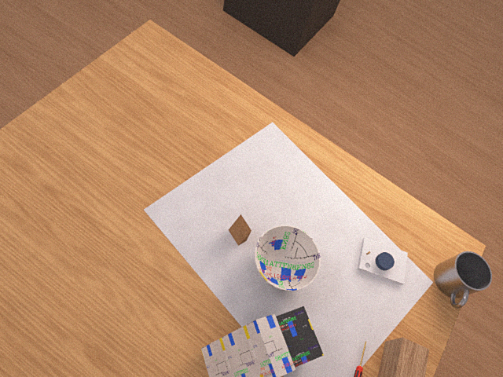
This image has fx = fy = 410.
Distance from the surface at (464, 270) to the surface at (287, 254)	42.6 centimetres
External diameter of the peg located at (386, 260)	3.9 centimetres
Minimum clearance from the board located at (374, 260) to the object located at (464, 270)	7.3 centimetres
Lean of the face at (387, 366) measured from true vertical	0°
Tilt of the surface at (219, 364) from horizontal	66°
